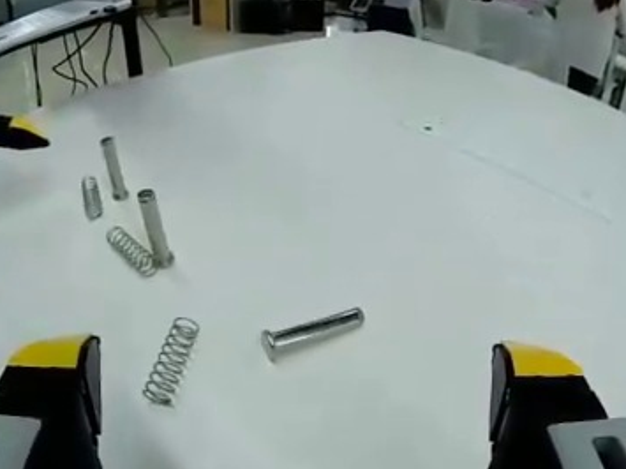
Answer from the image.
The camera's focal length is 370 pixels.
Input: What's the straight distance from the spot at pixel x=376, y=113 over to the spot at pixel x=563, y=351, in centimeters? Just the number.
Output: 37.6
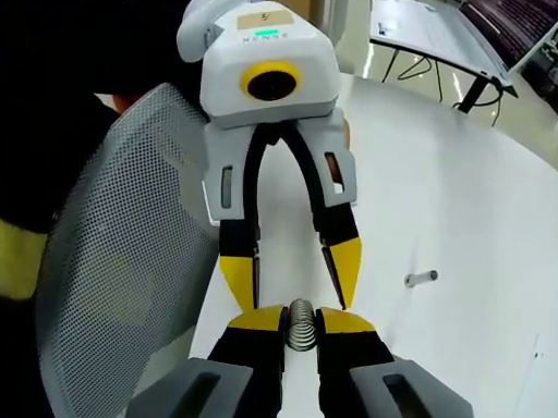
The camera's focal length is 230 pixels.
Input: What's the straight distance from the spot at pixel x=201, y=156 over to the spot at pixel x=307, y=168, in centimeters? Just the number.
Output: 15.9
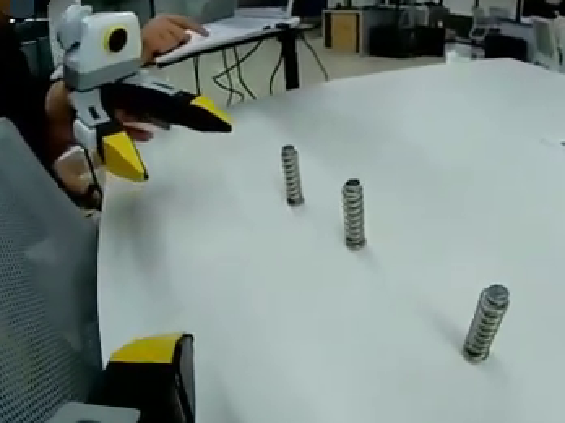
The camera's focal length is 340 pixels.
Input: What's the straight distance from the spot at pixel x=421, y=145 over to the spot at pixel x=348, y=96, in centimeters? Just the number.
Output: 24.5
